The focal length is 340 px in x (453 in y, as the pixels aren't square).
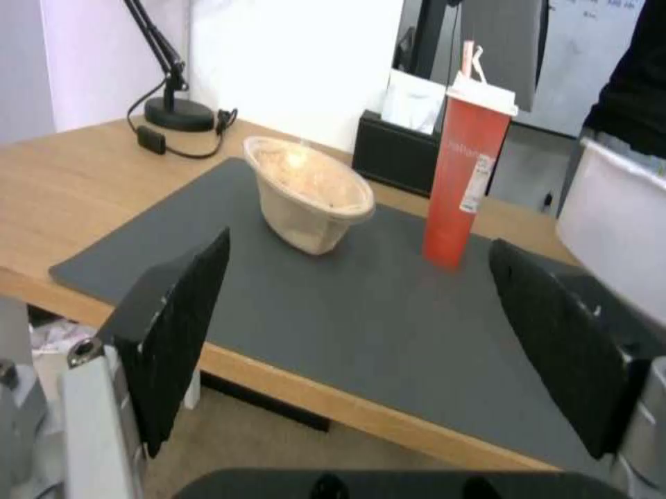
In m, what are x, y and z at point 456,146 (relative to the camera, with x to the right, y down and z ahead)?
(0.156, -0.097, 0.423)

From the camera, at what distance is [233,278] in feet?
1.14

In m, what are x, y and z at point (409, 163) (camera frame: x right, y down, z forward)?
(0.161, -0.134, 0.703)

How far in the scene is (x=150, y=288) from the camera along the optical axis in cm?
9.1

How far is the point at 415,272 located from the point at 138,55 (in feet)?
2.95

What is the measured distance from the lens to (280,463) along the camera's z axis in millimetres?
1101

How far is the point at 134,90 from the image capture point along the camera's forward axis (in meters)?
0.95

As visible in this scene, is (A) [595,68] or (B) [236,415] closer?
(B) [236,415]

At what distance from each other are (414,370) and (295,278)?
14.6 centimetres

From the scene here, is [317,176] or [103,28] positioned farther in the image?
[103,28]

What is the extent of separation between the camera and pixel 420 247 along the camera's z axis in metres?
0.51

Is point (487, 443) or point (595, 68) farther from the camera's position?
point (595, 68)

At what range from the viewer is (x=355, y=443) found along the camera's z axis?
1.21 m

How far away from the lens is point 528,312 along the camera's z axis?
0.345 ft

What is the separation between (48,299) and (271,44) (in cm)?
71.5

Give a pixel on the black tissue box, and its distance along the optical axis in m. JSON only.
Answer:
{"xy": [399, 156], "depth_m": 0.702}

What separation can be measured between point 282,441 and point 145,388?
1.18 m

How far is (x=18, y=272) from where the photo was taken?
296mm
